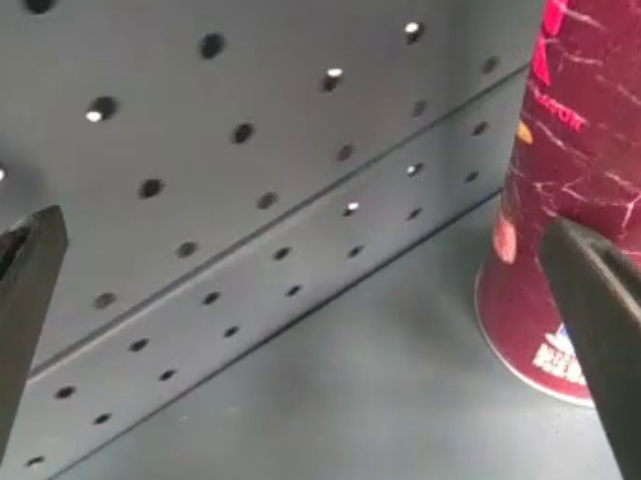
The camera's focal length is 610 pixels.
> Which is the far one, the point at <81, 322> or the point at <212, 292>?
The point at <212, 292>, by depth.
> Say which is more distant from the camera: the point at <507, 122> or the point at <105, 206>.
Farther: the point at <507, 122>
> farther from camera: the point at <382, 40> than the point at <486, 234>?
no
> Please report the distance between the lens and the point at <34, 27>. (in centimeters)
That's 10.6cm.
